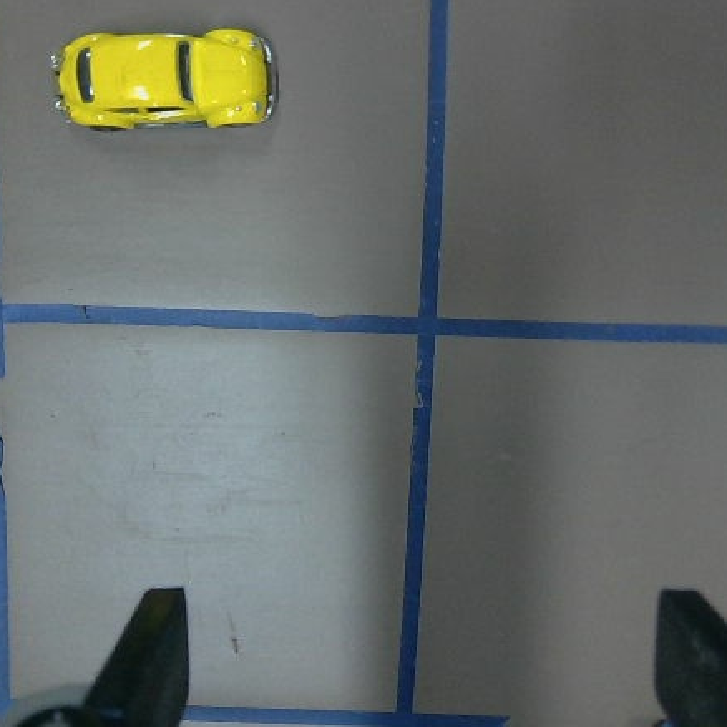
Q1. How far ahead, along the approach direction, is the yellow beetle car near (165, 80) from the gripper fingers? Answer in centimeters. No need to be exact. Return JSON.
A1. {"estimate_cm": 24}

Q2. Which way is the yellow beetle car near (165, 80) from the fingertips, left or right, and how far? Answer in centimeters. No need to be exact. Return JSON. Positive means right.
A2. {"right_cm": -11}

